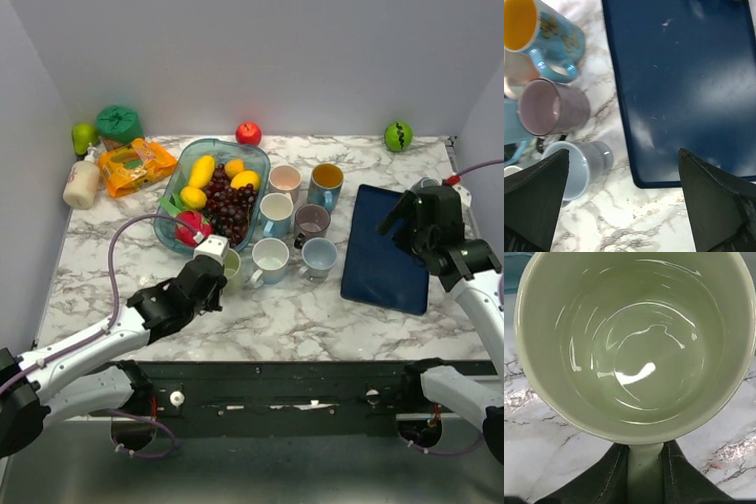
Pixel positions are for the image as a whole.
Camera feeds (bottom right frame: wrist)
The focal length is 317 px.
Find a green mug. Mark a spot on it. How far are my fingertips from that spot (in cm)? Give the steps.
Where the fingertips would meet: at (647, 444), depth ≈ 14.9 cm
Green mug: at (635, 327), depth ≈ 16.2 cm
Ahead = object depth - fingertip depth = 16.2 - 14.9 = 1.3 cm
Right of the fingertips ≈ -0.7 cm
Down from the fingertips ≈ -5.8 cm
Distance = sqrt(ahead^2 + right^2 + down^2) = sqrt(1.3^2 + (-0.7)^2 + (-5.8)^2) = 6.0 cm
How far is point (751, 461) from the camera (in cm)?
24.6
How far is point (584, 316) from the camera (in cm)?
15.6
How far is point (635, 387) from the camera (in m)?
0.17
